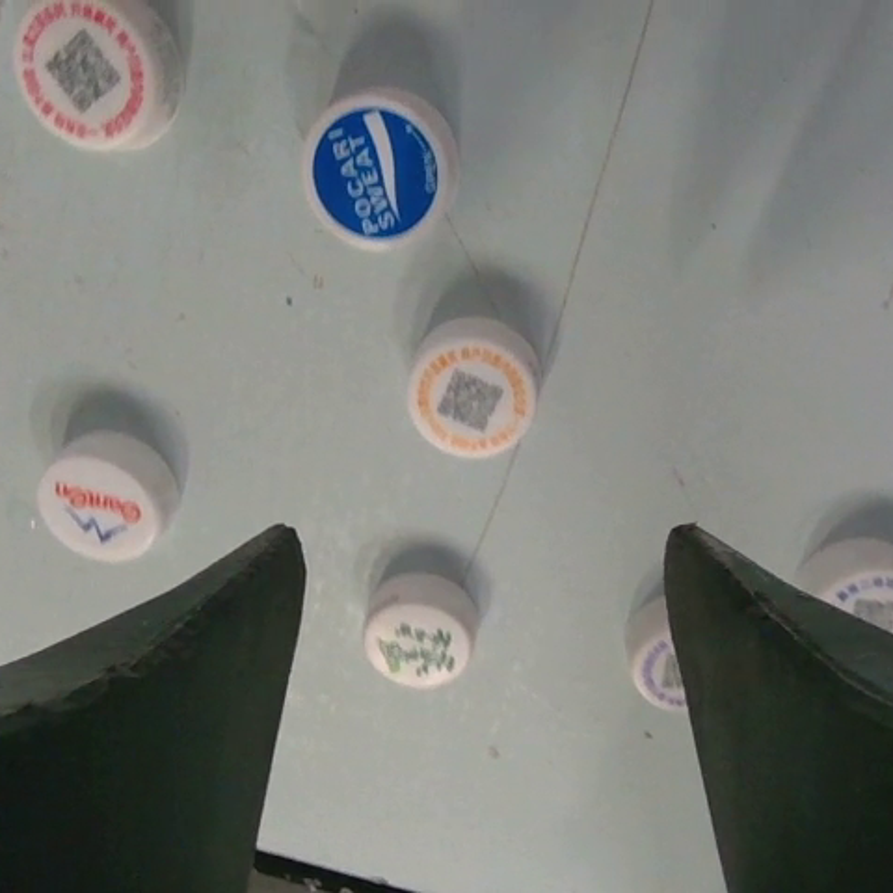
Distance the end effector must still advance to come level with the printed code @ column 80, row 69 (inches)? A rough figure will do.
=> 3 in.
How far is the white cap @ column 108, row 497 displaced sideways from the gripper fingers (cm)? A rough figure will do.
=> Left 9 cm.
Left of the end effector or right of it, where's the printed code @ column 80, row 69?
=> Left.
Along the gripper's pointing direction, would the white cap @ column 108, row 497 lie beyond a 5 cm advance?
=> No.
